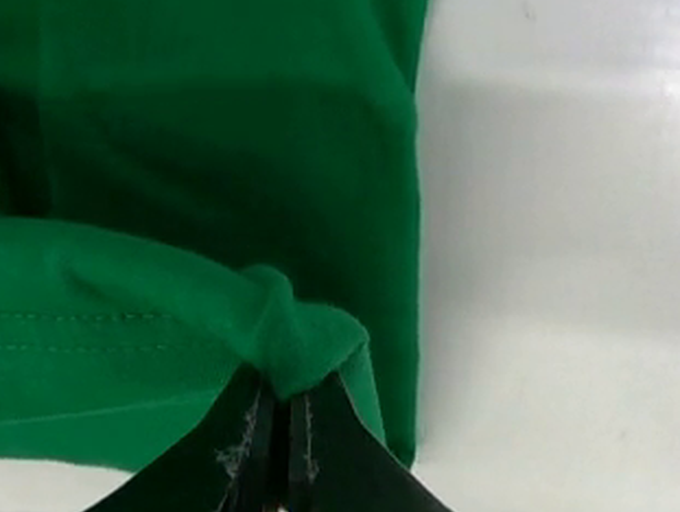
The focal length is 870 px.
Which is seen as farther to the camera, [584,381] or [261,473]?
[584,381]

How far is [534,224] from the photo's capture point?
0.689 ft

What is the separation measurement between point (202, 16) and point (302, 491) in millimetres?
134

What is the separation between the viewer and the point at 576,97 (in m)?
0.191

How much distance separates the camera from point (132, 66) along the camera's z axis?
7.98 inches

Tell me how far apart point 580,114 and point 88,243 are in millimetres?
110

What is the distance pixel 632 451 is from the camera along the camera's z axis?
24.2 cm

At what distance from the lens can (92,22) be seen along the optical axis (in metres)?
0.199

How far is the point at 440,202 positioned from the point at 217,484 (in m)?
0.135

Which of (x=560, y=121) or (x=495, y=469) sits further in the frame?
(x=495, y=469)

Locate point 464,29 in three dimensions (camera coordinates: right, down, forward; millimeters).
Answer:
(27, -49, 188)

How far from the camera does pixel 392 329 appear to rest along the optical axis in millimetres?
230

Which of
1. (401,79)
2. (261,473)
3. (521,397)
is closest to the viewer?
(261,473)

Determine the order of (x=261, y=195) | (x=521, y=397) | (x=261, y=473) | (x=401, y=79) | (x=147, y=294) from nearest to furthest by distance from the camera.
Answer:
(x=261, y=473) < (x=147, y=294) < (x=401, y=79) < (x=261, y=195) < (x=521, y=397)

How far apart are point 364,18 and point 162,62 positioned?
0.161ft

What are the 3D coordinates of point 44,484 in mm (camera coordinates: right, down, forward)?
(-107, 82, 309)

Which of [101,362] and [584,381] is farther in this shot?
[584,381]

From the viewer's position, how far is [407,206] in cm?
21.1

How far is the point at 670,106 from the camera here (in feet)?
0.616

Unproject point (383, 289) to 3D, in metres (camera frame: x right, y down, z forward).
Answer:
(0.011, 0.009, 0.224)

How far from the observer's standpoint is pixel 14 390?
15.5 cm

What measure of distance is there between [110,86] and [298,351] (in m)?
0.103
